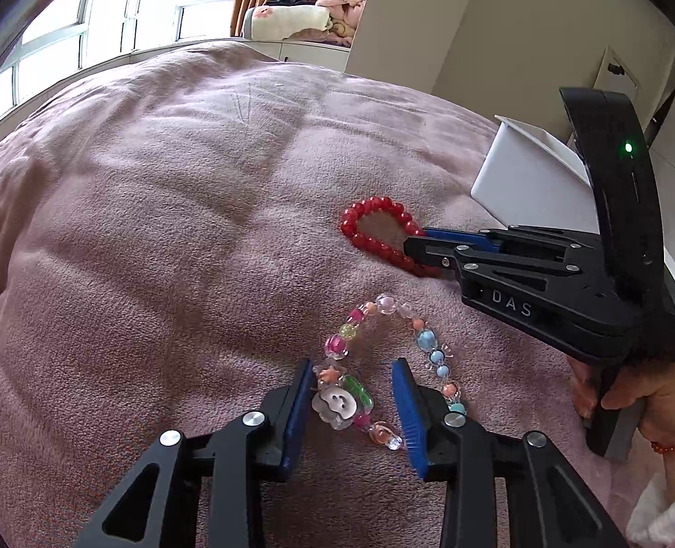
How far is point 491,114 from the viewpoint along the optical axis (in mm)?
1032

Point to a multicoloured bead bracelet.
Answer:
[343,344]

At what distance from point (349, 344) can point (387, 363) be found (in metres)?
0.019

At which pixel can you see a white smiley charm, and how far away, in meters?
(334, 406), 0.099 meters

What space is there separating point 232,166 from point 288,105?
15.8cm

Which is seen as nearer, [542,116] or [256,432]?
[256,432]

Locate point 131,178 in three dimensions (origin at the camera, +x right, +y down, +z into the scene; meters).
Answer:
(-0.128, -0.062, 0.133)

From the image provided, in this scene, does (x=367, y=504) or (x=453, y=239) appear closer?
(x=367, y=504)

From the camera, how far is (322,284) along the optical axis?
13.5cm

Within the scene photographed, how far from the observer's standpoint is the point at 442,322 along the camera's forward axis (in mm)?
139

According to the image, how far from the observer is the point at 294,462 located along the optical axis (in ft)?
0.214

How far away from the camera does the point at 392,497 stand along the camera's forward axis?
3.11 inches

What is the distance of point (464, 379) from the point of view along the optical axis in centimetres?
12.1

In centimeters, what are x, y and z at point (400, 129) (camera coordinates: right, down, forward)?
(7.9, -19.0, 32.5)

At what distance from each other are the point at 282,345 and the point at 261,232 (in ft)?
0.221

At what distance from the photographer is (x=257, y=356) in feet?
0.344

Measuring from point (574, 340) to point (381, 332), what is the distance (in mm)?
85

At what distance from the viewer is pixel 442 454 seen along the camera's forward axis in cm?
6.0
